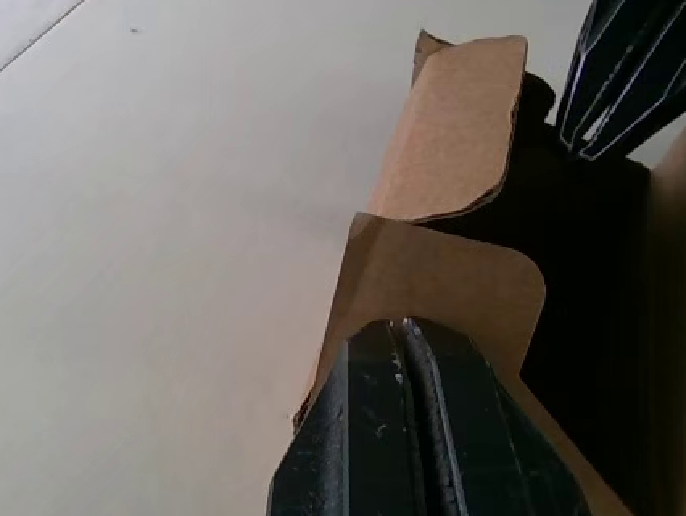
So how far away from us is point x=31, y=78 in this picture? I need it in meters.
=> 0.257 meters
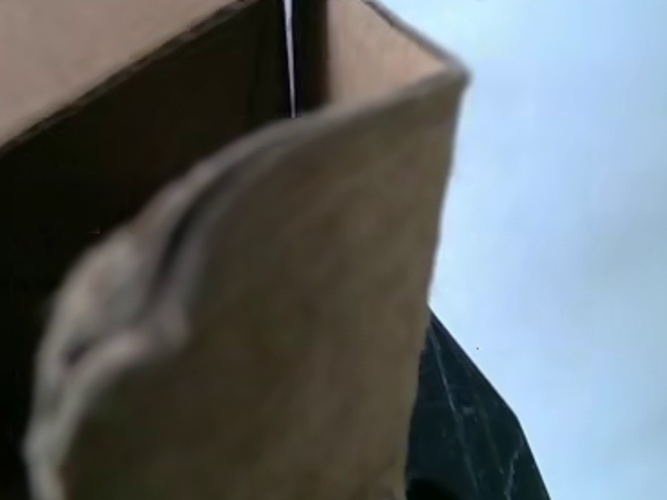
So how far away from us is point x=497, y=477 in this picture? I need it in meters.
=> 0.065 meters
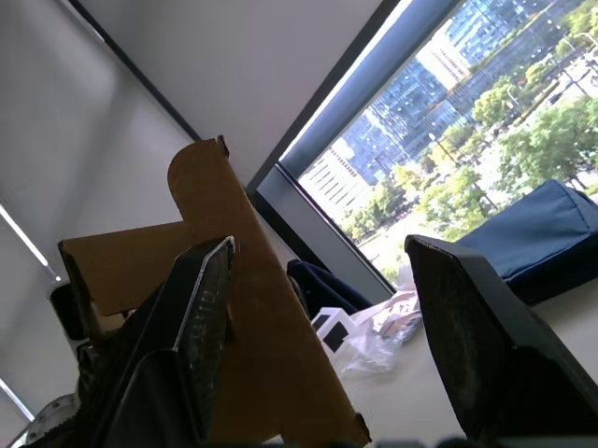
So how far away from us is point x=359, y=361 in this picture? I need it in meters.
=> 0.644 meters
